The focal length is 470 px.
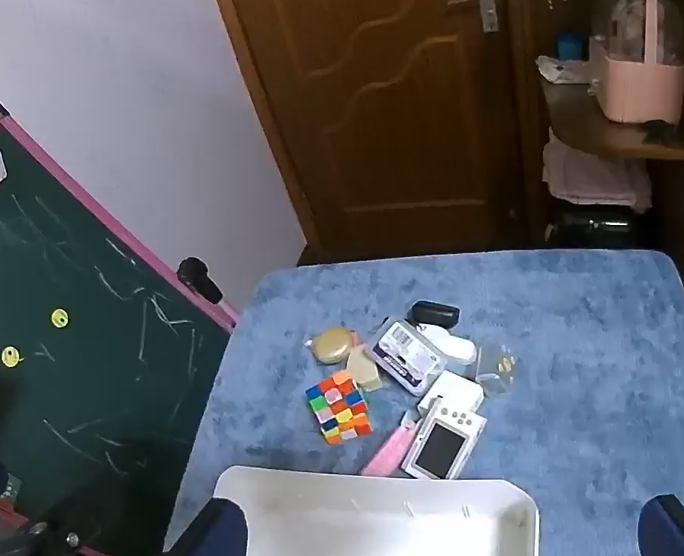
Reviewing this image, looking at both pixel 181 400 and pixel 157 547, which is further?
pixel 181 400

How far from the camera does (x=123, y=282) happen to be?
73.4 centimetres

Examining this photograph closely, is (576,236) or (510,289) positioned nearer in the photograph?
(510,289)

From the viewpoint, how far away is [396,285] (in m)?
0.68

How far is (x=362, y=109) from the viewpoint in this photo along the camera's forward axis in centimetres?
145.0

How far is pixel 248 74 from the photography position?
1421 mm

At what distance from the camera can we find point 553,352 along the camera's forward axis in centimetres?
51.1

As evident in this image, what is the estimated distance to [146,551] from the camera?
0.59 meters

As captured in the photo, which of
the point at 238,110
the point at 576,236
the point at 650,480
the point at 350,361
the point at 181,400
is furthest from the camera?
the point at 238,110

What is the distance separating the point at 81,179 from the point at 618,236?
127.1cm

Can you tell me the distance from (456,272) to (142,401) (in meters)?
0.53

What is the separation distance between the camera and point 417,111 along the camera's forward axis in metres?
1.41

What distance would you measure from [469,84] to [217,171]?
77.0 cm

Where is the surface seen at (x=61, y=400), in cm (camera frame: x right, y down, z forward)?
(-42.0, 14.9, 58.5)

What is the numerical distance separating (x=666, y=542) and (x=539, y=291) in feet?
1.81

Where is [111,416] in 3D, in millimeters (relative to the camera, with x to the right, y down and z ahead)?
(-362, 189, 640)

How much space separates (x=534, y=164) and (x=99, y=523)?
4.941 feet

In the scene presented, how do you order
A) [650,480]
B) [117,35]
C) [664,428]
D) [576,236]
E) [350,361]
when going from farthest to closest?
[576,236]
[117,35]
[350,361]
[664,428]
[650,480]

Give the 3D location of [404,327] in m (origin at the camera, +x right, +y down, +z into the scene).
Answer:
(0.071, 0.057, 0.532)

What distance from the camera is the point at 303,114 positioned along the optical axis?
4.948 ft

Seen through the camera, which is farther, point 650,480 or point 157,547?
point 157,547

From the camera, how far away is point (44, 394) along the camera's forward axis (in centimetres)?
56.8

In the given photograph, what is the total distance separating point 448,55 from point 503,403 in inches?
43.78
